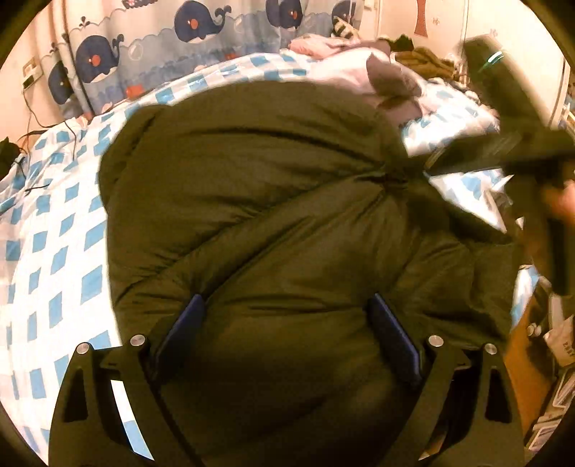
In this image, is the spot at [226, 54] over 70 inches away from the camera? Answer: Nope
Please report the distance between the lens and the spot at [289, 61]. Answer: 26.5 inches
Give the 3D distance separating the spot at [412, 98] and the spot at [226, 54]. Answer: 34.3 inches
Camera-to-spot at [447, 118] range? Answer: 18.9 inches
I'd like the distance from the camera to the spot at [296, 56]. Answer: 27.9 inches
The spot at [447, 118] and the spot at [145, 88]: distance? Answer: 46.8 inches
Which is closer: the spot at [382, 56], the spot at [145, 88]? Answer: The spot at [382, 56]
